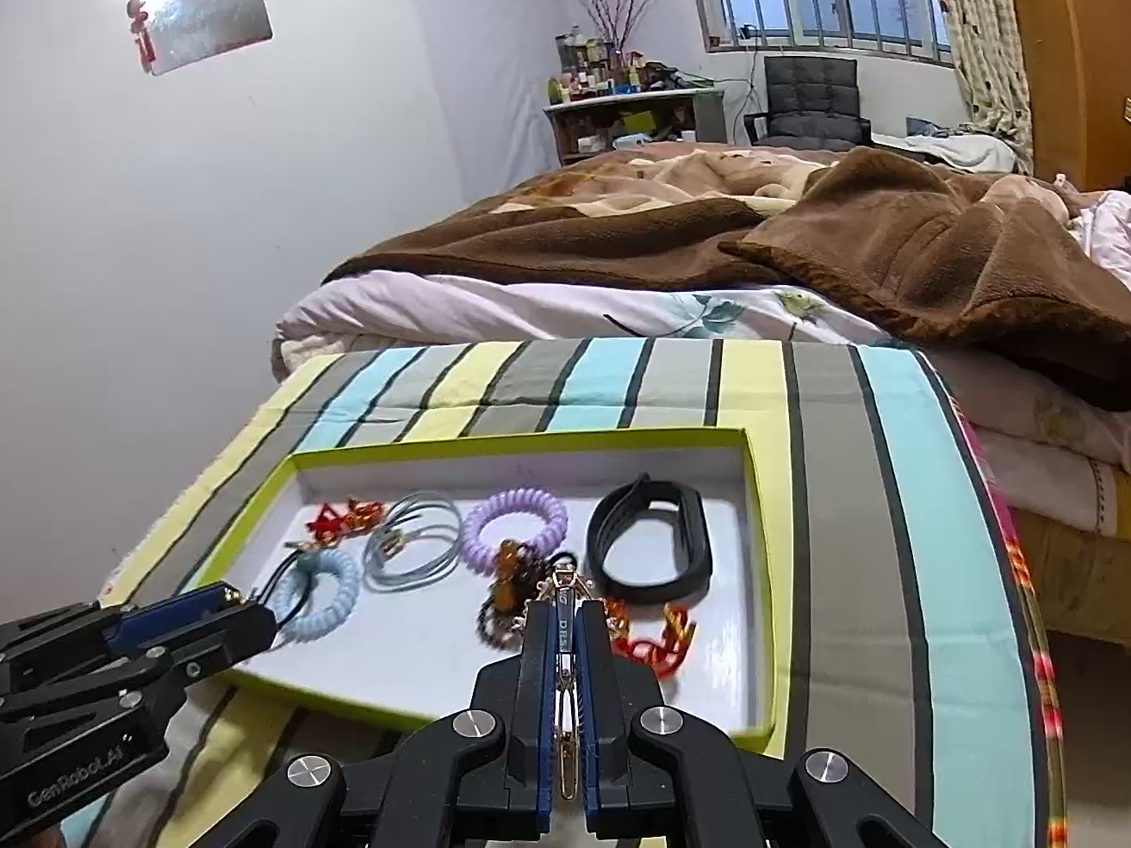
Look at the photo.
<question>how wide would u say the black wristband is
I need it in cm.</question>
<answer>5.3</answer>
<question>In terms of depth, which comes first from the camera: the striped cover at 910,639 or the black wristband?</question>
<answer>striped cover</answer>
